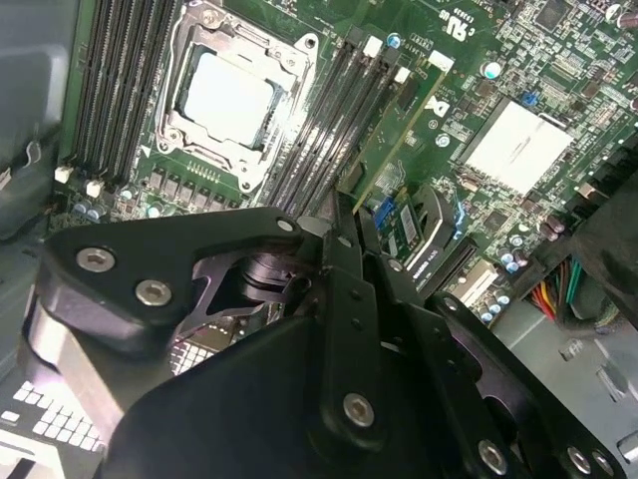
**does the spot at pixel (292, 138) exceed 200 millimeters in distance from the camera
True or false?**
True.

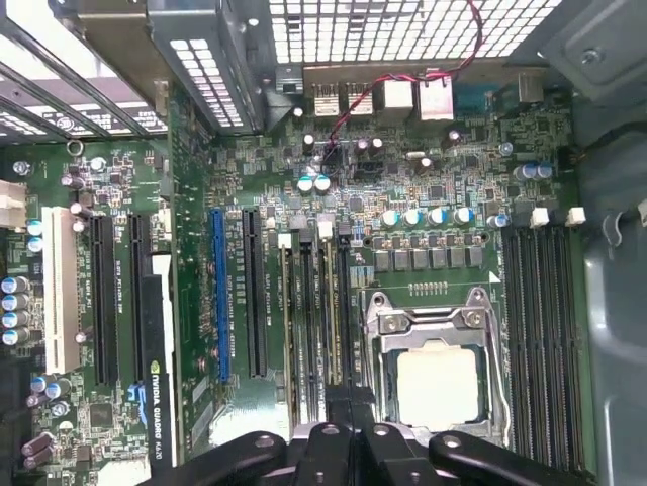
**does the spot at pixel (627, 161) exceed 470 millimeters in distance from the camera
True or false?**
False.

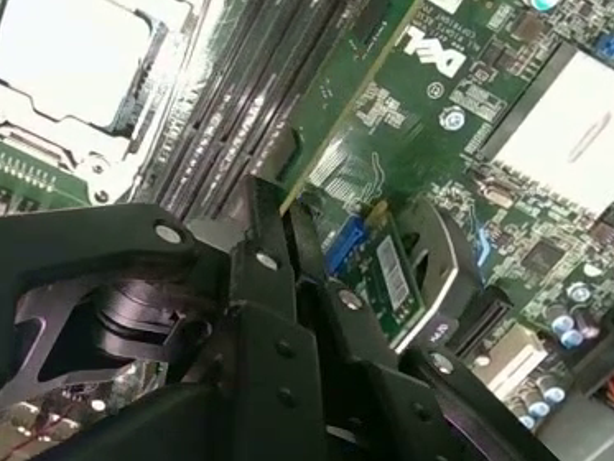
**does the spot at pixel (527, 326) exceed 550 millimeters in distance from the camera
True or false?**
False.

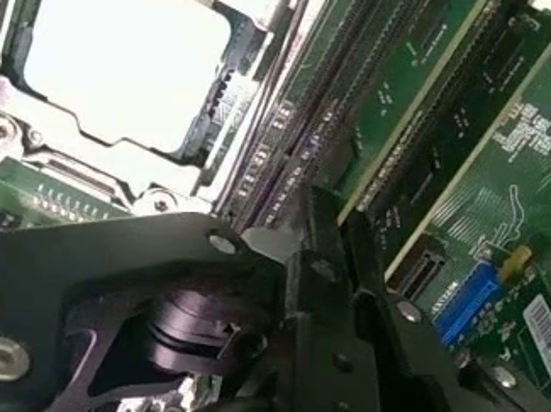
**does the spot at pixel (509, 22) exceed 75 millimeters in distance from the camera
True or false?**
True.

